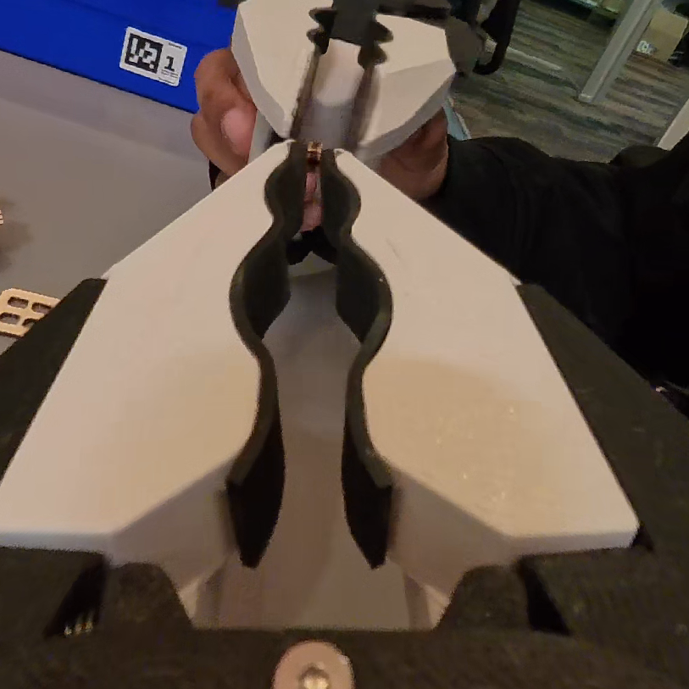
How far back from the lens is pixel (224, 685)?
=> 6 centimetres
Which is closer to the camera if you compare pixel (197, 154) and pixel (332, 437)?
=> pixel (332, 437)
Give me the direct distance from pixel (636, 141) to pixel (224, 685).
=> 403 centimetres
